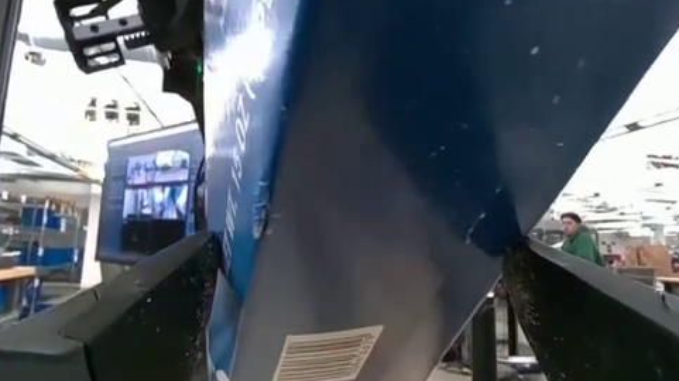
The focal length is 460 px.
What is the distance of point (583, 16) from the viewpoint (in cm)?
6.6

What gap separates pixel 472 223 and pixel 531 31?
4.0 cm

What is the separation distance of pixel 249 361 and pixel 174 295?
0.030m

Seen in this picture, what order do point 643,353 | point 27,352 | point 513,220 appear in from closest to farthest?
point 27,352
point 643,353
point 513,220

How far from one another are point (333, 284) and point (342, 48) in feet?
0.170

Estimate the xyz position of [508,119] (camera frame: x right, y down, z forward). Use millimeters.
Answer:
(28, -12, 77)

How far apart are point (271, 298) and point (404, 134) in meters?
0.044

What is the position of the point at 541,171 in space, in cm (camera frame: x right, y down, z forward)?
(3.8, -0.4, 8.8)

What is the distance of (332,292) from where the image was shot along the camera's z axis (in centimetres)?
9.8

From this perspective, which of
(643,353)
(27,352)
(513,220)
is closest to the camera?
(27,352)

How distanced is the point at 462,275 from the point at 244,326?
49 mm

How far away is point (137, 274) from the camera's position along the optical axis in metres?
0.079

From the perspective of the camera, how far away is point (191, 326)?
0.329 ft

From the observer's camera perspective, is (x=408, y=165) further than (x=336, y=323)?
No

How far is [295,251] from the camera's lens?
3.42 inches

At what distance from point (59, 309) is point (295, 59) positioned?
0.163ft

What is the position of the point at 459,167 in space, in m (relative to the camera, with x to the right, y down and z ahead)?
(0.021, -0.004, 0.082)

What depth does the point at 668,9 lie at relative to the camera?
0.226 feet

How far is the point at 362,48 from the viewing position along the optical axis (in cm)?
6.2

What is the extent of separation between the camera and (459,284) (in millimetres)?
107

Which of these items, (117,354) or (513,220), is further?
(513,220)

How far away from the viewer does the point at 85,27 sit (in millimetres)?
334

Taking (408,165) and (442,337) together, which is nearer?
(408,165)
